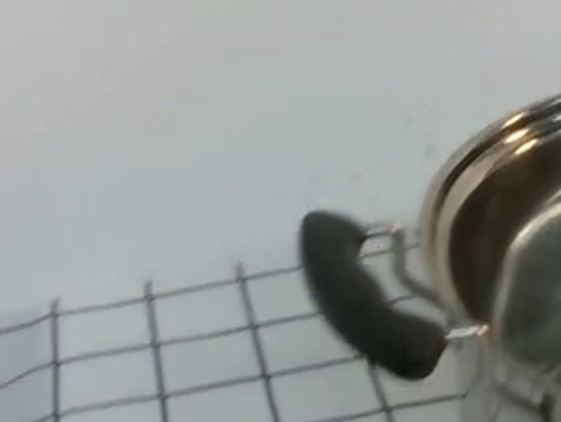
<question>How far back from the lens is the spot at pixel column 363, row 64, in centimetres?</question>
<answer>59.6 centimetres from the camera.</answer>
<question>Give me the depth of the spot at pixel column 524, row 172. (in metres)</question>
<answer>Maybe 0.469 metres.</answer>
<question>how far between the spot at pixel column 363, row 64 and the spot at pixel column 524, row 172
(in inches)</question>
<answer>~5.9 inches</answer>
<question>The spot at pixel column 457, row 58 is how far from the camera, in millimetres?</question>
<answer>Somewhere near 604 millimetres.</answer>
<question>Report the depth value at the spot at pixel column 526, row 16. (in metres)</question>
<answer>Estimated at 0.599 metres.</answer>
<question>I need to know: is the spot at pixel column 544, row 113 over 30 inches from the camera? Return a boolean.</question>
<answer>False</answer>
